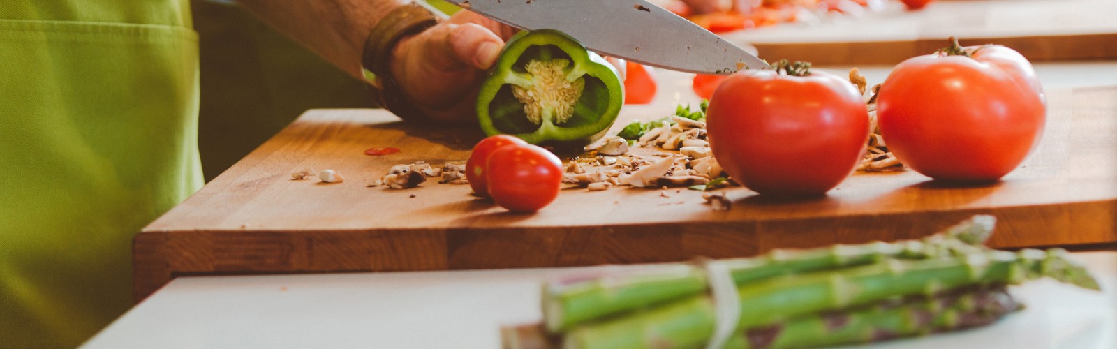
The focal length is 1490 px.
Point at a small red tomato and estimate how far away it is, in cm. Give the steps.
Pixel: (787, 130)
Edges: (707, 123), (867, 137)
Apparent size = √((867 − 707)² + (137 − 123)²) = 161 px
Physical size ≈ 7.8 cm
Depth = focal length × physical size ÷ apparent size = 1490 × 7.8 ÷ 161 = 72.2 cm
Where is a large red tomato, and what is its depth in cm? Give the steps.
Pixel: (962, 112)
Edges: (879, 119), (1044, 107)
Apparent size = √((1044 − 879)² + (119 − 107)²) = 165 px
Physical size ≈ 8.2 cm
Depth = focal length × physical size ÷ apparent size = 1490 × 8.2 ÷ 165 = 74.0 cm
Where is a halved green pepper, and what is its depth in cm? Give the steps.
Pixel: (550, 91)
Edges: (480, 87), (623, 94)
Apparent size = √((623 − 480)² + (94 − 87)²) = 143 px
Physical size ≈ 9.0 cm
Depth = focal length × physical size ÷ apparent size = 1490 × 9.0 ÷ 143 = 93.8 cm
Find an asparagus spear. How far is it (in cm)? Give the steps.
Pixel: (743, 270)
Edges: (545, 306), (991, 229)
Apparent size = √((991 − 545)² + (306 − 229)²) = 453 px
Physical size ≈ 16.0 cm
Depth = focal length × physical size ÷ apparent size = 1490 × 16.0 ÷ 453 = 52.6 cm
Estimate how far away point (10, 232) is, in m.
0.896
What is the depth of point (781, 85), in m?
0.723
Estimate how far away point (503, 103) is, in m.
0.948
